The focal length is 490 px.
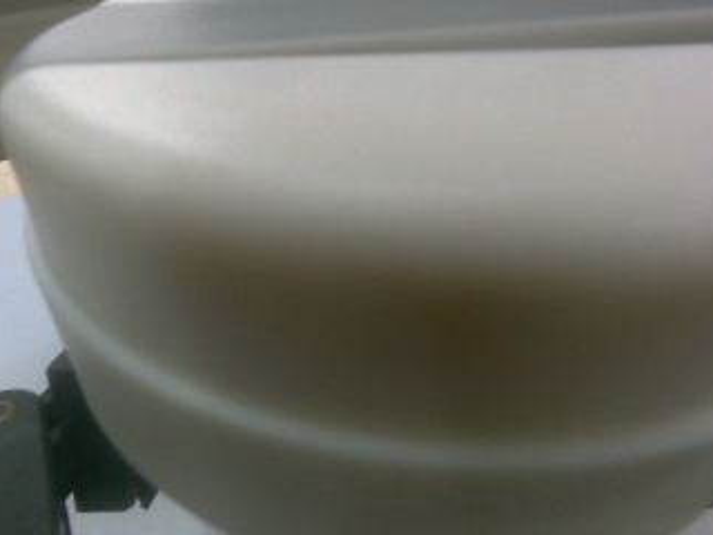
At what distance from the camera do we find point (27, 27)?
3.514 ft

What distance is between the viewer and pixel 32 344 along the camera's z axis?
0.16 meters

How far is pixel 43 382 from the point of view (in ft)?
0.49

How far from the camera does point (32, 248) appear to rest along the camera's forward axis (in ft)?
0.66
